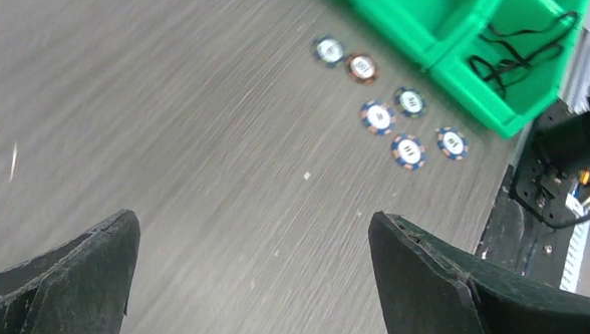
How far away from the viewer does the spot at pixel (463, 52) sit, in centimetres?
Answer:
Roughly 57.6 cm.
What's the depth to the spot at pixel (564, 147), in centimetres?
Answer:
Roughly 52.6 cm.
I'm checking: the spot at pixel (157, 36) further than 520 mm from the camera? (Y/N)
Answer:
N.
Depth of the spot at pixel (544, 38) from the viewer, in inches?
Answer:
Roughly 22.6 in.
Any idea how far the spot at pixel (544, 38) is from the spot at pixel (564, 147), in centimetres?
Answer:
Roughly 15.2 cm.
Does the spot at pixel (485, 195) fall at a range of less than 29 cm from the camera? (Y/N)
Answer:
N.
